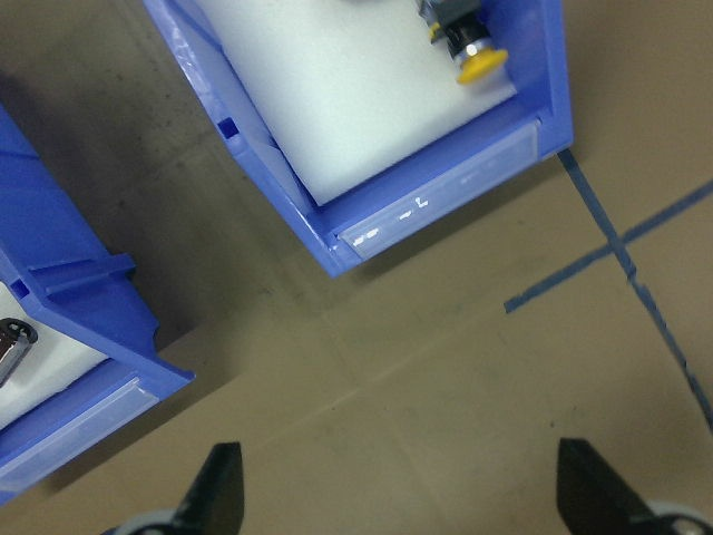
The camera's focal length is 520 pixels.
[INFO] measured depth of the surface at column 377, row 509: 0.43 metres
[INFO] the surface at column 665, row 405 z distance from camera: 0.41 metres
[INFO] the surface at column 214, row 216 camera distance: 0.41 metres
